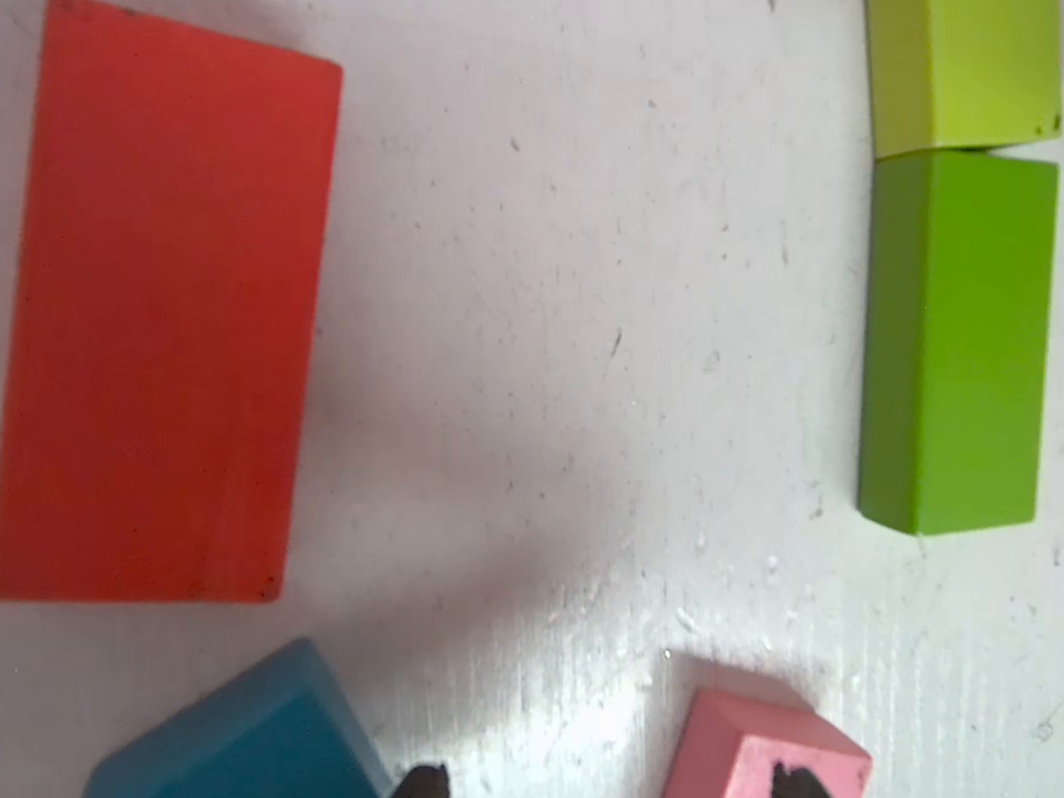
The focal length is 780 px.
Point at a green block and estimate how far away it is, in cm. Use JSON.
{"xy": [959, 206], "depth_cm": 12.8}
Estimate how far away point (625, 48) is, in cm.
11.7
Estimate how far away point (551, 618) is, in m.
0.12
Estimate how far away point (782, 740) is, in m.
0.12
